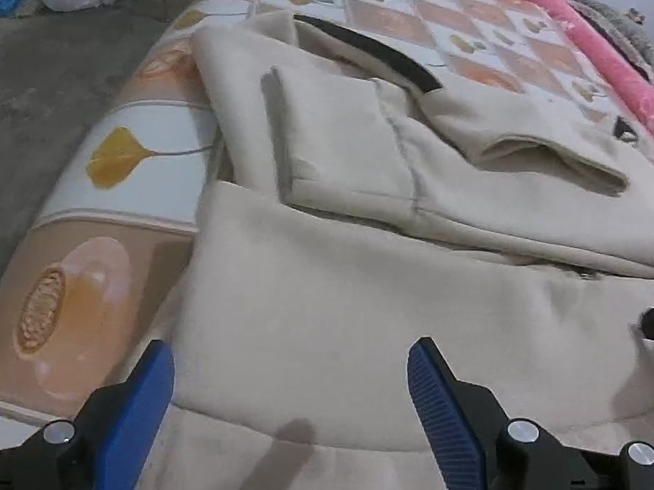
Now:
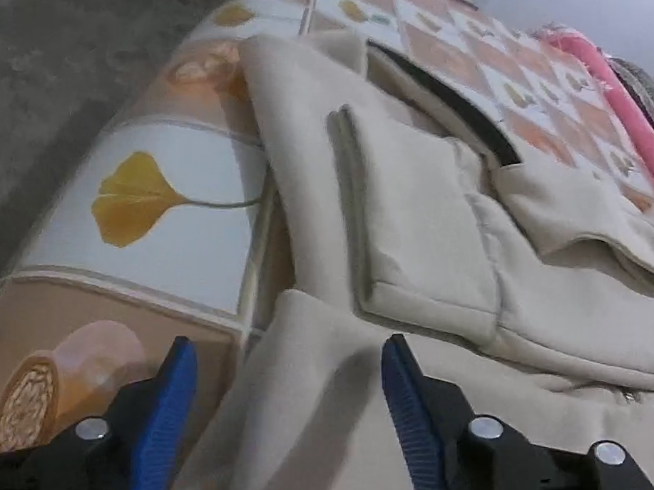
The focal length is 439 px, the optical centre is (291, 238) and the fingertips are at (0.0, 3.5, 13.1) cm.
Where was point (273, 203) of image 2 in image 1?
[223, 146]
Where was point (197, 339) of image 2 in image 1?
[166, 242]
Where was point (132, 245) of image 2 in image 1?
[116, 186]
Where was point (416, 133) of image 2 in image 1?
[340, 78]
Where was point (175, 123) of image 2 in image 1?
[144, 104]
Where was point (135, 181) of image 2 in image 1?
[116, 147]
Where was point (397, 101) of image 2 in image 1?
[327, 59]
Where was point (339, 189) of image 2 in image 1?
[270, 125]
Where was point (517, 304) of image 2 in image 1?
[434, 191]
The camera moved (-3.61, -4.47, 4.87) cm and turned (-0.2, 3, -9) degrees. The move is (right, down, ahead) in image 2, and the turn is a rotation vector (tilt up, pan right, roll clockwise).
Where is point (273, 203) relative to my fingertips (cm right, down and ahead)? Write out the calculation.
Same point in image 1: (223, 146)
Lens distortion: small
With the camera's turn undone = (223, 146) rotated by (0.2, -3, 9) degrees = (215, 132)
Parallax in y = 132 − 203 = -71 px
Pixels from centre = 132 − 238 = -106 px
Depth = (focal length × move down − pixels from centre × move ahead) ÷ parallax = (439 × (-4.47) − (-106) × 4.87) ÷ (-71) = (-1962.33 − (-516.22)) ÷ (-71) = -1446.11 ÷ (-71) = 20.4 cm
Right of the camera = (x − centre x) × depth ÷ focal length = (273 − 291) × 20.4 ÷ 439 = -0.8 cm
Down from the camera = (y − centre y) × depth ÷ focal length = (203 − 238) × 20.4 ÷ 439 = -1.6 cm
Offset = (right, down, depth) − fingertips = (-0.8, -1.6, 20.4) − (0.0, 3.5, 13.1) = (-0.8, -5.1, 7.3) cm
Between the fingers? no
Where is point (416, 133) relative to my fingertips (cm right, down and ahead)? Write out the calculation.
Same point in image 1: (340, 78)
Lens distortion: small
With the camera's turn undone = (340, 78) rotated by (0.2, -3, 9) degrees = (341, 85)
Parallax in x = 341 − 416 = -75 px
Pixels from centre = 341 − 291 = 50 px
Depth = (focal length × move right − pixels from centre × move ahead) ÷ parallax = (439 × (-3.61) − 50 × 4.87) ÷ (-75) = (-1584.79 − 243.5) ÷ (-75) = -1828.29 ÷ (-75) = 24.4 cm
Right of the camera ≈ 7.3 cm
Down from the camera ≈ -6.1 cm
Offset = (right, down, depth) − fingertips = (7.3, -6.1, 24.4) − (0.0, 3.5, 13.1) = (7.3, -9.6, 11.3) cm
Between the fingers? no
